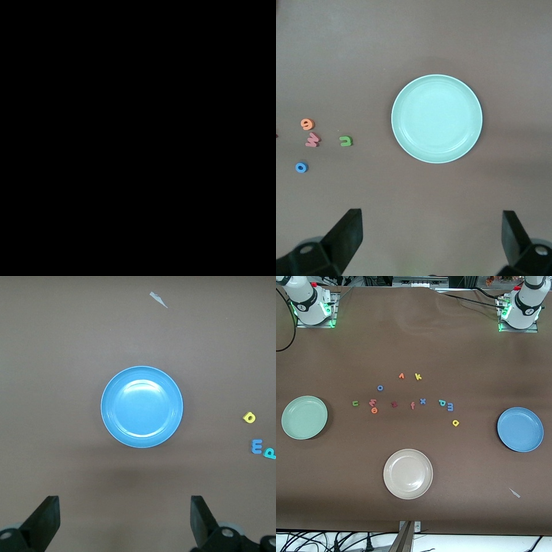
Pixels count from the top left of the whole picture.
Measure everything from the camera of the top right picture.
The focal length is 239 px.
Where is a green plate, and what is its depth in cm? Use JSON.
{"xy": [436, 118], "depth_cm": 54.0}
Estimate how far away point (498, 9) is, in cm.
49.4
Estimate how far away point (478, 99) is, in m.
0.536
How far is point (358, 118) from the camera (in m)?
0.544
